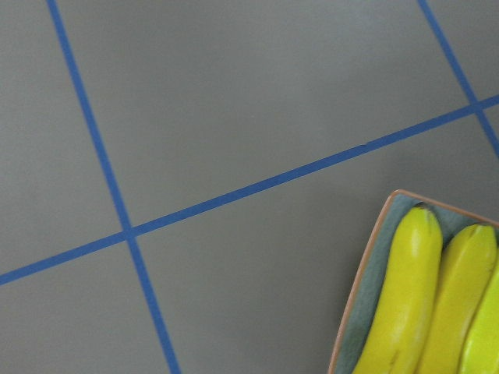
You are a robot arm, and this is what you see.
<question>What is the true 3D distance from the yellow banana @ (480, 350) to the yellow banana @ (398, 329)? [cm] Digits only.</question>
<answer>7.5</answer>
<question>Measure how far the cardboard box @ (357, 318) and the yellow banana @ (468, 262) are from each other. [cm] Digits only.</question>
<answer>10.5</answer>
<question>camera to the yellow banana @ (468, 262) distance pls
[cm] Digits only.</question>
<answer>30.6</answer>
